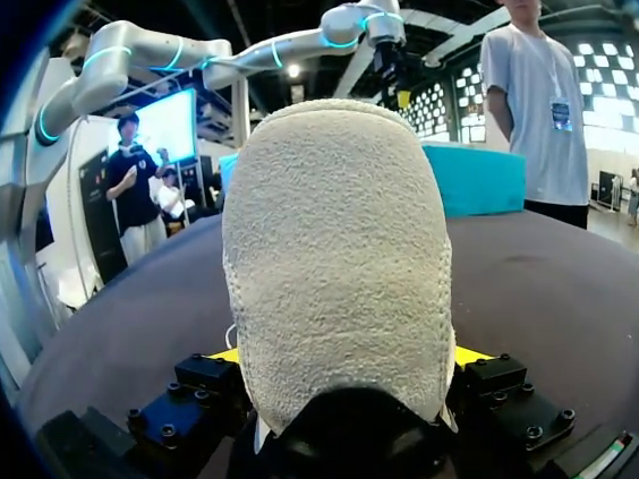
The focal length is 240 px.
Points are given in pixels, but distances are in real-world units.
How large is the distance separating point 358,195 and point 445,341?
0.149 feet

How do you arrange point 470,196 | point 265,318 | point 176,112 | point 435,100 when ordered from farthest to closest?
point 435,100 → point 176,112 → point 470,196 → point 265,318

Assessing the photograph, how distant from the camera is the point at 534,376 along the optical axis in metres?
0.075

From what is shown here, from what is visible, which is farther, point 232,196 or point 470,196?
point 470,196

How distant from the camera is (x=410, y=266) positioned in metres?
0.053

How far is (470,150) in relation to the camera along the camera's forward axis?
0.366 metres

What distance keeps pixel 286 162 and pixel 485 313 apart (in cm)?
17.4

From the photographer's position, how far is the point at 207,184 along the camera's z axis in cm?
419.8

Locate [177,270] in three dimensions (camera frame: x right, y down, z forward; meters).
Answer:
(-0.234, 0.044, 0.337)

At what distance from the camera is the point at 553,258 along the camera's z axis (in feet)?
0.619

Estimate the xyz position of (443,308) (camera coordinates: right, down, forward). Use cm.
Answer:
(3.2, 1.8, 5.4)

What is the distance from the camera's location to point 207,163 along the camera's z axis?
4.333 m

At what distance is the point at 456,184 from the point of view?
1.261 feet

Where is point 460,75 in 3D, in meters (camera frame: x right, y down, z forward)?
(3.302, -4.278, 4.154)

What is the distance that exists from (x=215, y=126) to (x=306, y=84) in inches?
103.57

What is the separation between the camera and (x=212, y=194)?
4313mm

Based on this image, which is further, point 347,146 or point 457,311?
point 457,311

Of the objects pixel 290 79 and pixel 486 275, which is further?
pixel 290 79

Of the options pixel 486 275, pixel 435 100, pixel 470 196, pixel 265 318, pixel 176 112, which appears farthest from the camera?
pixel 435 100

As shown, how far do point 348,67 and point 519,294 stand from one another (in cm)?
637.1

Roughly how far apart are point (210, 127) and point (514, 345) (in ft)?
22.381

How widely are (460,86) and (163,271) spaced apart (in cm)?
666.6

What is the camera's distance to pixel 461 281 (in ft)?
0.629
